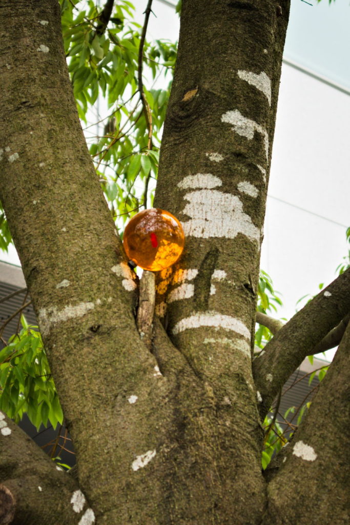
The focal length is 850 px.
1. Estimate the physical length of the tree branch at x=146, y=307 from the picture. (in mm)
About 87mm.
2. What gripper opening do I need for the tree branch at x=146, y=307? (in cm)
About 1.7cm.
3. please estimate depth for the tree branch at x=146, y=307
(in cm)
About 99.3cm.
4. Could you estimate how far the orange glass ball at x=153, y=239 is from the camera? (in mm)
About 1036mm.
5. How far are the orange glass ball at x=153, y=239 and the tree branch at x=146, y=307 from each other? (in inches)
About 3.6in.
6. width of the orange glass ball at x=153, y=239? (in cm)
About 7.5cm.
